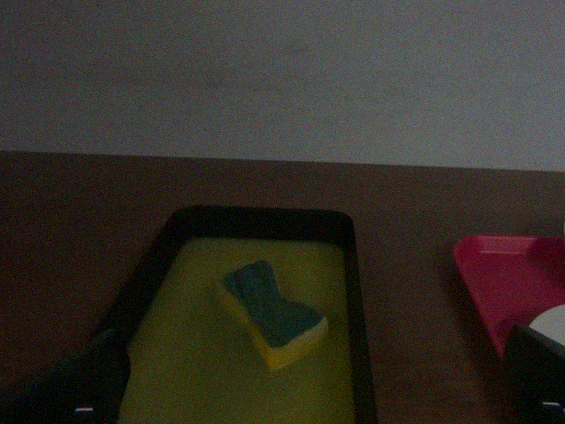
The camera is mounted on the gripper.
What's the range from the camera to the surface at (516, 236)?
Around 43.0 centimeters.

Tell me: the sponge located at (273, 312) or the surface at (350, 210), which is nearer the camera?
The sponge located at (273, 312).

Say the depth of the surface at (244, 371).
Around 28.0 centimeters.

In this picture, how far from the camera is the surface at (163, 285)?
Around 35.9 centimeters.

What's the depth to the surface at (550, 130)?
Around 55.2 centimeters.

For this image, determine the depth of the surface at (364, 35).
Around 51.2 centimeters.

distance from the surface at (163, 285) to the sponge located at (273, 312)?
Around 12.2 centimeters.

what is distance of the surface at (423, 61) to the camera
Around 52.1 centimeters.

